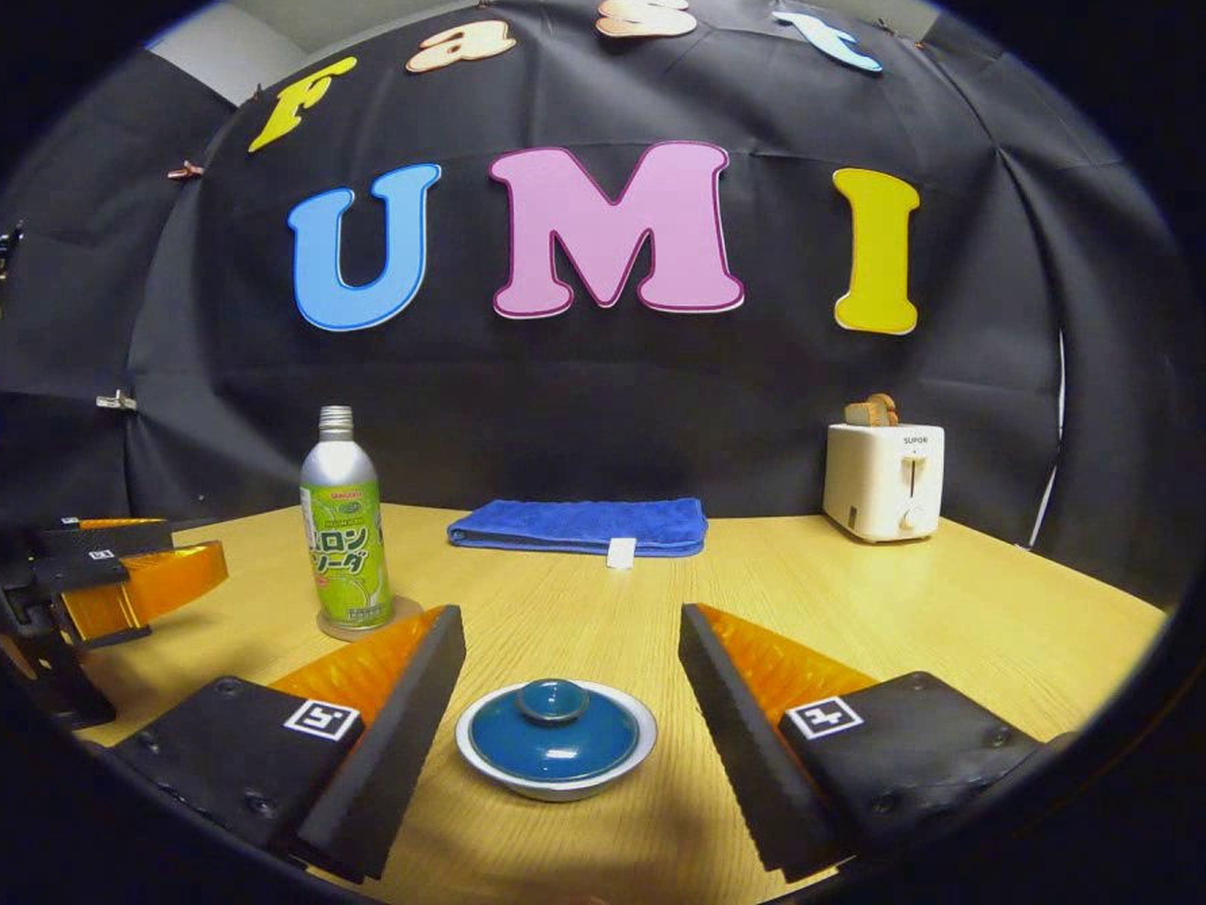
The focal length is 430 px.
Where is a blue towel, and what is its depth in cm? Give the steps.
Location: (572, 528)
Endpoints: (449, 530), (706, 527)
Apparent size = √((706 − 449)² + (530 − 527)²) = 257 px
Physical size ≈ 37.8 cm
Distance = focal length × physical size / apparent size = 430 × 37.8 / 257 = 63.2 cm
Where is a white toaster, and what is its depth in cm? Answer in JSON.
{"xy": [884, 460], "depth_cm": 45.4}
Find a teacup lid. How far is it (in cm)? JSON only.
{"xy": [553, 733], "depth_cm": 12.4}
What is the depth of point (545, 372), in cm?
69.7
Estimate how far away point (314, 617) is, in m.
0.319
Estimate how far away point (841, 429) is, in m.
0.591
